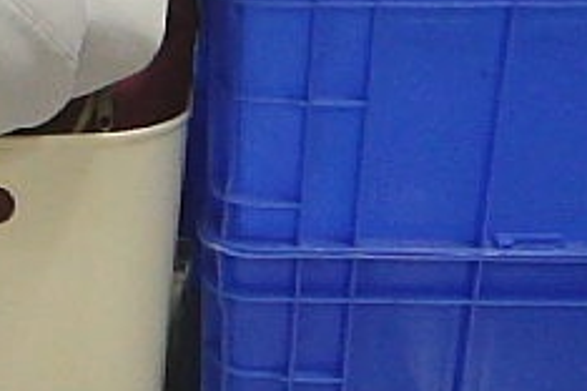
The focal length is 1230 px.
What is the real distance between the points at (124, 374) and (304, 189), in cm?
14.0
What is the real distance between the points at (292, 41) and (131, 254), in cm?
13.5
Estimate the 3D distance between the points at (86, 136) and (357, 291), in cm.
16.5
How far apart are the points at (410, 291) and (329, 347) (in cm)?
5.3
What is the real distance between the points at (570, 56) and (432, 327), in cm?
15.5
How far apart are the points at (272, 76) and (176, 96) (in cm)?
5.7
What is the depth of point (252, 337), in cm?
66.8
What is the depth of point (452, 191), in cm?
62.6
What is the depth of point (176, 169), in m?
0.631
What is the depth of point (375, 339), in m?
0.664
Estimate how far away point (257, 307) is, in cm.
66.0
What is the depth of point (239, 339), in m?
0.672
